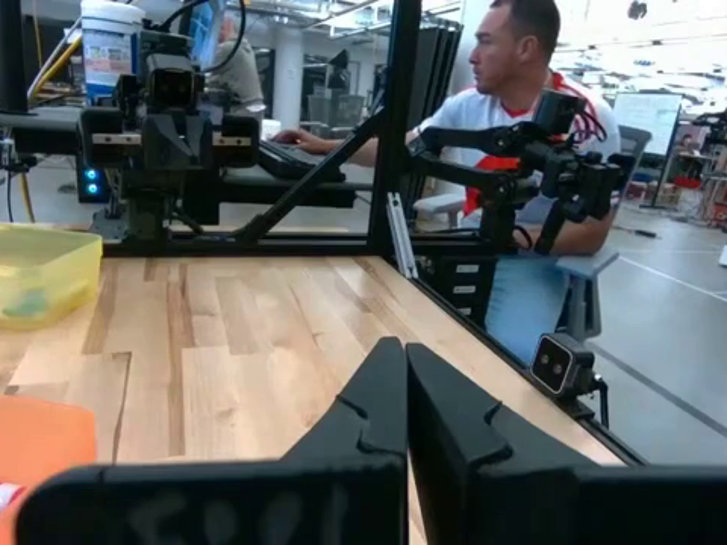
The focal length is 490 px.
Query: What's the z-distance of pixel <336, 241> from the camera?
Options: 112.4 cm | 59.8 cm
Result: 59.8 cm
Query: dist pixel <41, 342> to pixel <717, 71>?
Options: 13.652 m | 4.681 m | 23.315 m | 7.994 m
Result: 4.681 m
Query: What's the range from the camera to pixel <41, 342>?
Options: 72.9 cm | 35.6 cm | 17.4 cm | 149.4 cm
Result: 35.6 cm
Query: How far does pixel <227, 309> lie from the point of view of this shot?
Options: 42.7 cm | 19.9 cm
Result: 42.7 cm
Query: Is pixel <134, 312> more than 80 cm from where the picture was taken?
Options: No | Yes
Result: No
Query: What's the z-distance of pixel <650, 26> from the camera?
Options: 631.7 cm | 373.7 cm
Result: 373.7 cm
